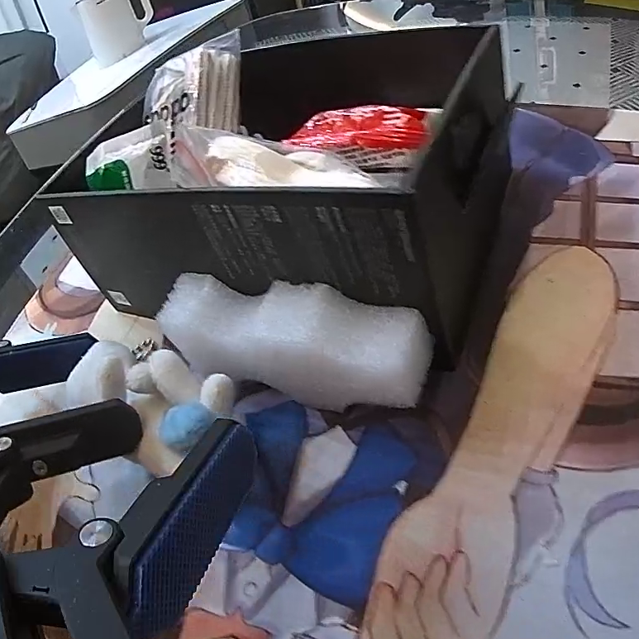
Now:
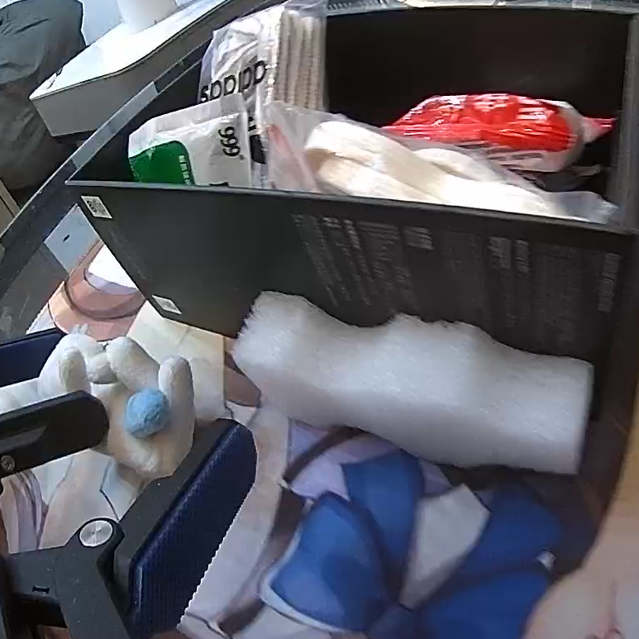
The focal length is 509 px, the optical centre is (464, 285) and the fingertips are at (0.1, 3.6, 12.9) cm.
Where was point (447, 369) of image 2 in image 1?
[305, 319]
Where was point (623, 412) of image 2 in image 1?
[477, 364]
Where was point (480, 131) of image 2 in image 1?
[352, 136]
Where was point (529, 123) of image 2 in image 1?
[391, 127]
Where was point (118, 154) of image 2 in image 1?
[78, 173]
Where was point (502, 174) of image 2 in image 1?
[346, 166]
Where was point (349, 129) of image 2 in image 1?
[233, 140]
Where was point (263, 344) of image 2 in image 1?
[178, 310]
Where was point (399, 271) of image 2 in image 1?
[266, 243]
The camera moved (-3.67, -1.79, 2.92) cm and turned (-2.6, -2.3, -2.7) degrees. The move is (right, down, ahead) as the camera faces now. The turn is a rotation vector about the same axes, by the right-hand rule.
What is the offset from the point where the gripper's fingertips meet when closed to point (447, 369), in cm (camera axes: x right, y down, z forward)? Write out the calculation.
Match in image 1: (305, 319)
Lens distortion: small
Without the rotation = (305, 319) rotated by (2.6, 2.3, 2.7) degrees = (327, 289)
Shift in x = 327 − 447 = -120 px
Pixels from centre = 327 − 464 = -137 px
Depth = (focal length × move right − pixels from centre × move ahead) ÷ shift = (509 × (-3.67) − (-137) × 2.92) ÷ (-120) = (-1868.03 − (-400.04)) ÷ (-120) = -1467.99 ÷ (-120) = 12.2 cm
Right of the camera = (x − centre x) × depth ÷ focal length = (447 − 464) × 12.2 ÷ 509 = -0.4 cm
Down from the camera = (y − centre y) × depth ÷ focal length = (369 − 285) × 12.2 ÷ 509 = 2.0 cm
Offset = (right, down, depth) − fingertips = (-0.4, 2.0, 12.2) − (0.1, 3.6, 12.9) = (-0.5, -1.6, -0.7) cm
Between the fingers? maybe
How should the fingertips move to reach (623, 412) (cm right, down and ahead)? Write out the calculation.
Match in image 1: (477, 364)
Lens distortion: too large to triangulate
Depth ≈ 14.1 cm
Right of the camera ≈ 4.7 cm
Down from the camera ≈ 3.7 cm
Offset = (right, down, depth) − fingertips = (4.7, 3.7, 14.1) − (0.1, 3.6, 12.9) = (4.6, 0.1, 1.2) cm
Between the fingers? maybe
